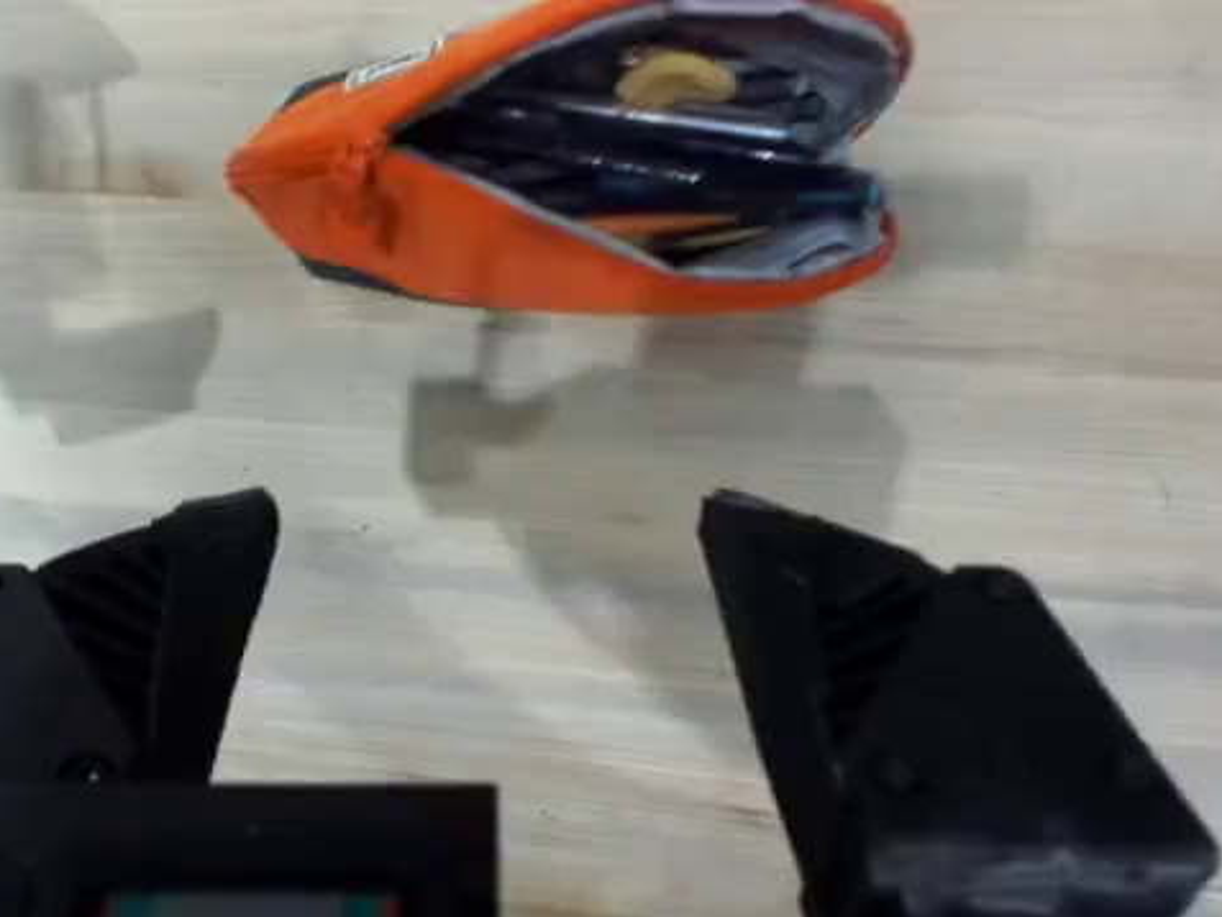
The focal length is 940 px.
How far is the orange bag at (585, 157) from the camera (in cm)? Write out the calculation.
Physical span ≈ 21.2 cm
Endpoints: (231, 157), (846, 157)
Span in pixels = 846 - 231 = 615 px
Distance from the camera = focal length * physical span / span in pixels = 940 * 21.2 / 615 = 32.4 cm
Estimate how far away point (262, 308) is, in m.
0.40
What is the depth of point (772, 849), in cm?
40.5
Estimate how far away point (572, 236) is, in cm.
28.0
